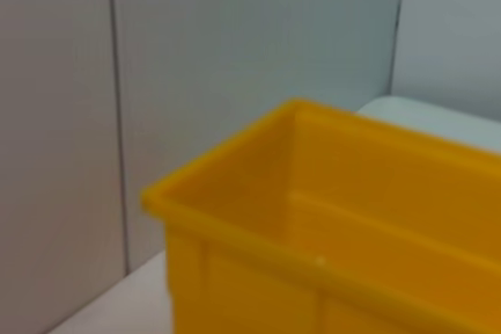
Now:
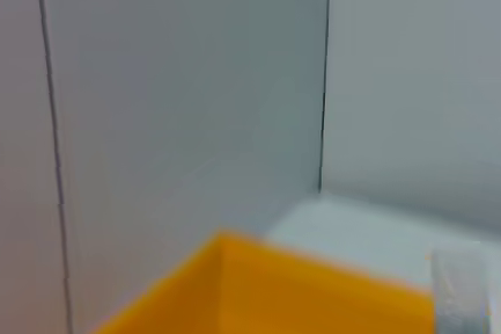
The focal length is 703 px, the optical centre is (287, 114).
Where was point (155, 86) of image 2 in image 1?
[216, 25]
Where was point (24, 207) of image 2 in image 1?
[60, 135]
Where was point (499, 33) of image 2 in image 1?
out of view
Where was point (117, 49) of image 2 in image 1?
out of view
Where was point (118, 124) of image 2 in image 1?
[173, 60]
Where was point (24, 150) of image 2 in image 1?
[67, 67]
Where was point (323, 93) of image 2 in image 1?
[387, 75]
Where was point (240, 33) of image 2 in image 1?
out of view
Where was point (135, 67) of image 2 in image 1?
out of view
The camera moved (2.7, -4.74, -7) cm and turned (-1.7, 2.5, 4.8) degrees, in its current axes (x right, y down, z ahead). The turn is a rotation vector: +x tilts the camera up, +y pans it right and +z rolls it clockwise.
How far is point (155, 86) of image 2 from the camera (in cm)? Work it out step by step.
Same point in image 1: (216, 25)
Lens distortion: small
Without the rotation = (216, 25) rotated by (1.7, -2.5, -4.8) degrees = (176, 11)
Parallax in y = 11 - 86 = -75 px
Pixels from centre = 11 - 114 = -103 px
Depth = (focal length * move down - pixels from centre * move ahead) / parallax = (703 * (-4.74) - (-103) * (-7)) / (-75) = (-3332.22 - 721) / (-75) = -4053.22 / (-75) = 54.0 cm
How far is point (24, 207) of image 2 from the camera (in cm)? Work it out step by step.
Same point in image 1: (60, 135)
Lens distortion: small
Without the rotation = (60, 135) rotated by (1.7, -2.5, -4.8) degrees = (28, 135)
Parallax in y = 135 - 207 = -72 px
Pixels from centre = 135 - 114 = 21 px
Depth = (focal length * move down - pixels from centre * move ahead) / parallax = (703 * (-4.74) - 21 * (-7)) / (-72) = (-3332.22 - (-147)) / (-72) = -3185.22 / (-72) = 44.2 cm
